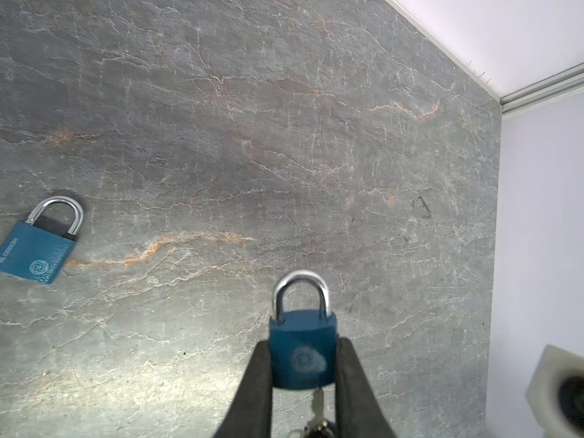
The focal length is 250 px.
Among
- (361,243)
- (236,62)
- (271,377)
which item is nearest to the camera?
(271,377)

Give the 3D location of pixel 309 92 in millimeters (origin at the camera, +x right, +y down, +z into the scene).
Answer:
(24, -156, 323)

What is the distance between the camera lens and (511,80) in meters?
0.530

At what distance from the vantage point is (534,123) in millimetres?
509

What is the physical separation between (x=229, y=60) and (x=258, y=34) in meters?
0.053

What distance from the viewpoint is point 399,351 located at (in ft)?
1.199

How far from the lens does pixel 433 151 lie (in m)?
0.429

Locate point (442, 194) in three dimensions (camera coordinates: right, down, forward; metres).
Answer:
(0.268, -0.041, 0.432)

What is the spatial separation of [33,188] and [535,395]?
0.344 meters

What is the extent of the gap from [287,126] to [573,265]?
0.540 m

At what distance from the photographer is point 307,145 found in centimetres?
31.7

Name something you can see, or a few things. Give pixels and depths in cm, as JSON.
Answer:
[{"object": "silver key", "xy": [318, 403], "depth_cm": 6.5}, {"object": "blue padlock", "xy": [303, 349], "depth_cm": 8.4}]

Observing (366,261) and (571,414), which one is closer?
(571,414)

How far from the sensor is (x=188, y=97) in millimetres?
258

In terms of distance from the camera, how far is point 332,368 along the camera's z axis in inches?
3.30

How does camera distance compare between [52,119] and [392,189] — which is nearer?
[52,119]

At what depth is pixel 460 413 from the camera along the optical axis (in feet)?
1.373

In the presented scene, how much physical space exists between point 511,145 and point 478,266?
27.5 cm
